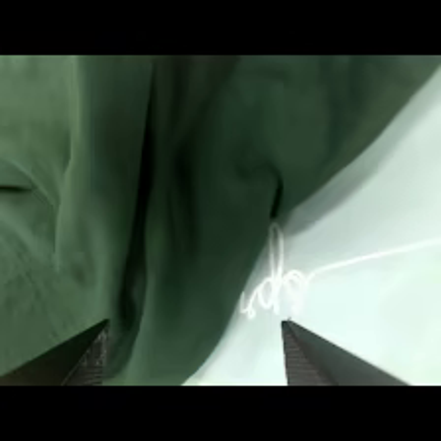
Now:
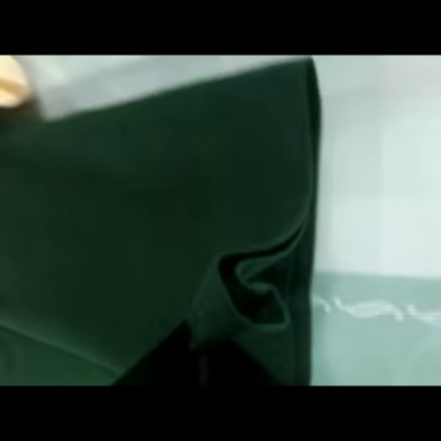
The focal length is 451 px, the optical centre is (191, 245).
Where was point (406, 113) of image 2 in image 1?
out of view
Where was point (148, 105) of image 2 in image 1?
out of view
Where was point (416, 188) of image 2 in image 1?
out of view
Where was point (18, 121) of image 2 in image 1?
out of view
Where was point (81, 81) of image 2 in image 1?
out of view
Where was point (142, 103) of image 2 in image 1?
out of view
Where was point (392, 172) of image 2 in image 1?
out of view
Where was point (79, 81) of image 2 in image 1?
out of view
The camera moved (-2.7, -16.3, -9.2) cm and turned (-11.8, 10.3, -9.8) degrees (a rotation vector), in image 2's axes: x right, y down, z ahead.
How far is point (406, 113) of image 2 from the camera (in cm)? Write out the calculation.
Same point in image 1: out of view, so can't triangulate
Estimated depth ~ 19.6 cm
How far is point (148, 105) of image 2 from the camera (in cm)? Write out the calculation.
Same point in image 1: out of view, so can't triangulate
Estimated depth ~ 25.8 cm
